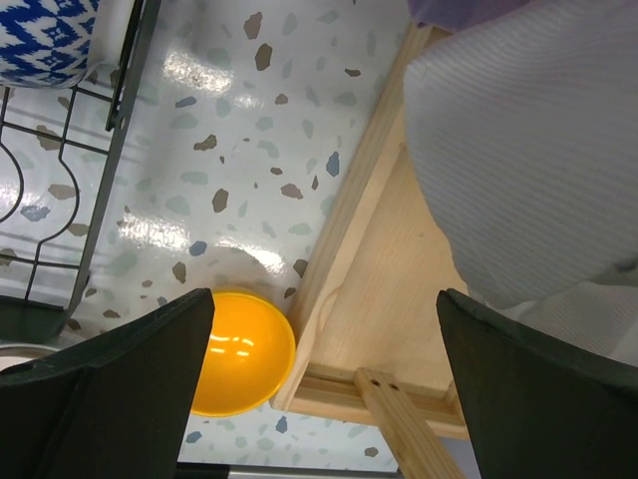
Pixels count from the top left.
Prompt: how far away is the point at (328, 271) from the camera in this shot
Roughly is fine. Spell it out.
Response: Thirty-two centimetres

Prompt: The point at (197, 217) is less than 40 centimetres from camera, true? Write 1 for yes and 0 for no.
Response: 1

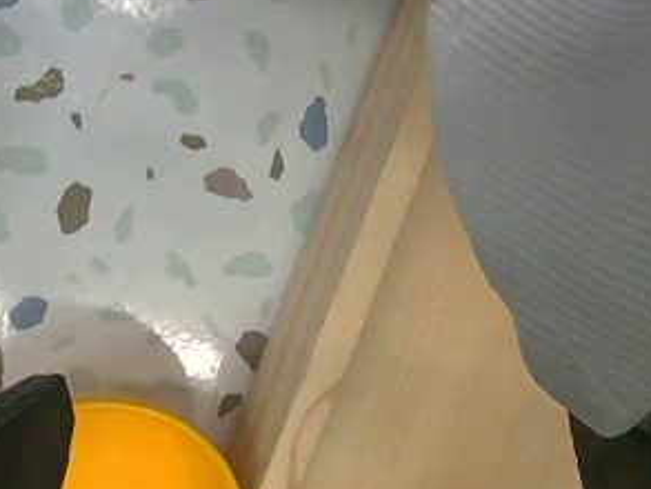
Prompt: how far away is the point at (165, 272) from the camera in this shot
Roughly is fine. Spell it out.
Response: Thirty-six centimetres

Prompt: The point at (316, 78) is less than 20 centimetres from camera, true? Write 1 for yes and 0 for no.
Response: 0

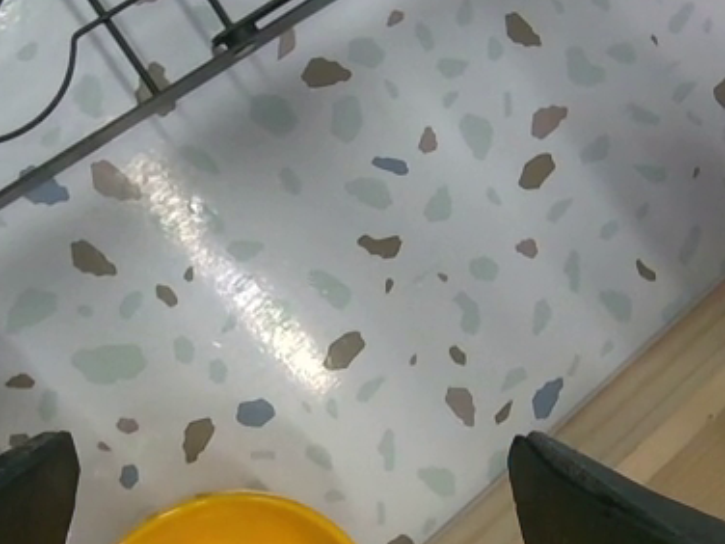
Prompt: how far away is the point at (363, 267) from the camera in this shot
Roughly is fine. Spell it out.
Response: Thirty-two centimetres

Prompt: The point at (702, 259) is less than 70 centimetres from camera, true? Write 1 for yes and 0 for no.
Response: 1

